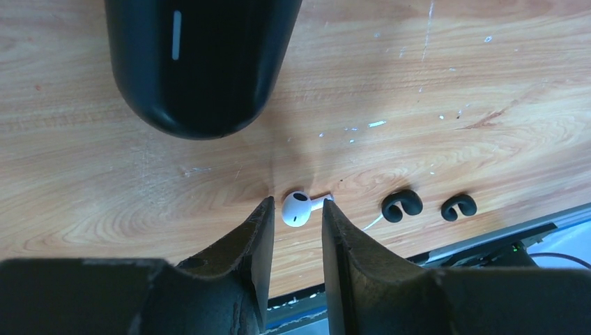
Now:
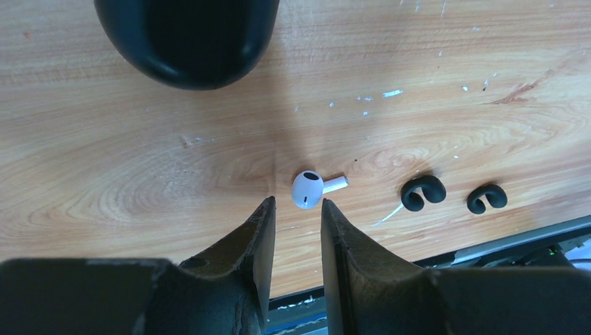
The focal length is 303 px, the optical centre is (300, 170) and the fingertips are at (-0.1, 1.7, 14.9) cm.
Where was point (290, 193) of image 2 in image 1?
[280, 211]
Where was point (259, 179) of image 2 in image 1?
[251, 200]
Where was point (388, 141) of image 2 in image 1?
[371, 163]
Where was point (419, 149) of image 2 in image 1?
[399, 168]
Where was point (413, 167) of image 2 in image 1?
[393, 184]
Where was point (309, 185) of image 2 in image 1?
[298, 205]
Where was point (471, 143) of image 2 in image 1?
[445, 161]
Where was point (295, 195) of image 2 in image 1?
[284, 213]
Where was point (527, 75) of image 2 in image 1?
[496, 104]
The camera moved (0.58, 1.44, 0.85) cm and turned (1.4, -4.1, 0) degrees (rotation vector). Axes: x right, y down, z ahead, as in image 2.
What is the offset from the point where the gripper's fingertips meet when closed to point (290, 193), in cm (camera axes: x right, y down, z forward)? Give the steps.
Match in image 1: (280, 211)
Lens distortion: small
Without the rotation = (280, 211) rotated by (-1.4, 4.1, 0) degrees = (302, 218)
Shift in y = 218 - 193 = 25 px
Pixels from centre = 218 - 170 = 48 px
Depth = (focal length * move down - pixels from centre * move ahead) / shift = (303 * 1.44 - 48 * 0.85) / 25 = (436.32 - 40.8) / 25 = 395.52 / 25 = 15.8 cm
Right of the camera = (x - centre x) * depth / focal length = (290 - 300) * 15.8 / 303 = -0.5 cm
Down from the camera = (y - centre y) * depth / focal length = (193 - 170) * 15.8 / 303 = 1.2 cm
Offset = (right, down, depth) - fingertips = (-0.5, 1.2, 15.8) - (-0.1, 1.7, 14.9) = (-0.4, -0.5, 0.9) cm
Between the fingers? maybe
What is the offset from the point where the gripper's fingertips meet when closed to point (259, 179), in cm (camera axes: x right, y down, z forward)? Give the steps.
Match in image 1: (251, 200)
Lens distortion: small
Without the rotation = (251, 200) rotated by (-1.4, 4.1, 0) degrees = (273, 207)
Shift in y = 207 - 179 = 28 px
Pixels from centre = 207 - 170 = 37 px
Depth = (focal length * move down - pixels from centre * move ahead) / shift = (303 * 1.44 - 37 * 0.85) / 28 = (436.32 - 31.45) / 28 = 404.87 / 28 = 14.5 cm
Right of the camera = (x - centre x) * depth / focal length = (259 - 300) * 14.5 / 303 = -2.0 cm
Down from the camera = (y - centre y) * depth / focal length = (179 - 170) * 14.5 / 303 = 0.4 cm
Offset = (right, down, depth) - fingertips = (-2.0, 0.4, 14.5) - (-0.1, 1.7, 14.9) = (-1.9, -1.3, -0.4) cm
Between the fingers? maybe
